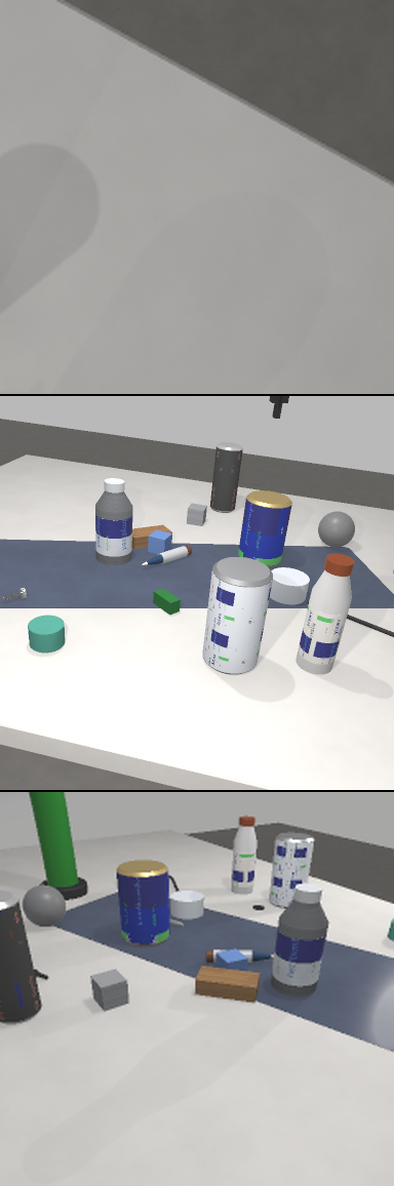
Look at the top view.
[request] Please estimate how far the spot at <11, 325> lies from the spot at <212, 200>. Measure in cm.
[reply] 12.9 centimetres
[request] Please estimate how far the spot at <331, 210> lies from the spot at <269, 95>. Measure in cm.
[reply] 89.7 centimetres
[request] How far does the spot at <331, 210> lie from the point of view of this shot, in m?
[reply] 0.320 metres
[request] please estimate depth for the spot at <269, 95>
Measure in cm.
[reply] 119.0 centimetres
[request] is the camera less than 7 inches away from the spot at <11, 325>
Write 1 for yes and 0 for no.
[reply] 0
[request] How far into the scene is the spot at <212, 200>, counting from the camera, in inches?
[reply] 12.2 inches
